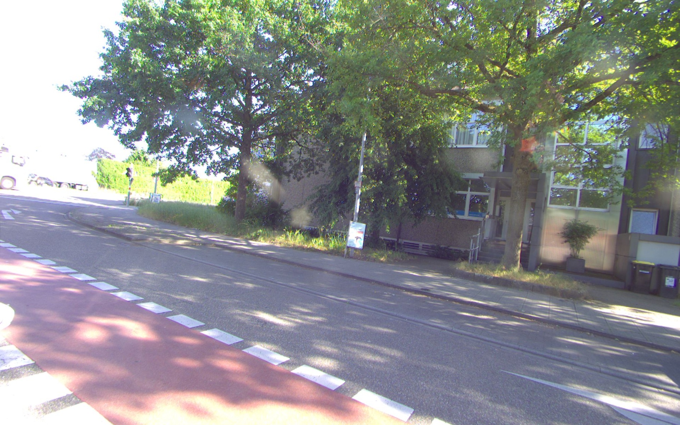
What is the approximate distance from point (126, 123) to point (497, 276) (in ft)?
49.7

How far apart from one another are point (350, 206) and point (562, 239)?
10.3 m

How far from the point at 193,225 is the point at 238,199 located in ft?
7.58

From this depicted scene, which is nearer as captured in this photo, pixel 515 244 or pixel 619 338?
pixel 619 338

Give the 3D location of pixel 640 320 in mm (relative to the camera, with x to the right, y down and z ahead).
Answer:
(6506, 2063, 7596)

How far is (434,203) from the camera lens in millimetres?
15031

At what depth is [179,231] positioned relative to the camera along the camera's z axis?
47.4 feet

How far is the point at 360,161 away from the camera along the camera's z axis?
1348 centimetres

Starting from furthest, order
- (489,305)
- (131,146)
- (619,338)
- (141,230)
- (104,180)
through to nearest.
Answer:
(104,180) > (131,146) > (141,230) > (489,305) > (619,338)

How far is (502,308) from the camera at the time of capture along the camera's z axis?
24.3ft

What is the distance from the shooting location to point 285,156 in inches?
835

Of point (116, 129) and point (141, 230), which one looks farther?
point (116, 129)

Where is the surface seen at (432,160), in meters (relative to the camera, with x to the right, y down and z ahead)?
(3.82, -2.47, 14.73)

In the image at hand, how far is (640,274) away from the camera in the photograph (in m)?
11.8

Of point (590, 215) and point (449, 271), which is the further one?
point (590, 215)

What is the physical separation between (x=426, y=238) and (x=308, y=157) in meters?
10.0

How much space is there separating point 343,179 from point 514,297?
7.94 m

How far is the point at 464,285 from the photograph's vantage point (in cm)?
941

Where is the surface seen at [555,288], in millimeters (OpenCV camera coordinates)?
(5584, 1653, 9107)

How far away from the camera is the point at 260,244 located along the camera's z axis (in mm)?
13130

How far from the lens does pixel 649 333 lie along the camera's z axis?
6632mm

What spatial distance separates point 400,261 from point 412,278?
3769 millimetres

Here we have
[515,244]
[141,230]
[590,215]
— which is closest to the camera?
[515,244]
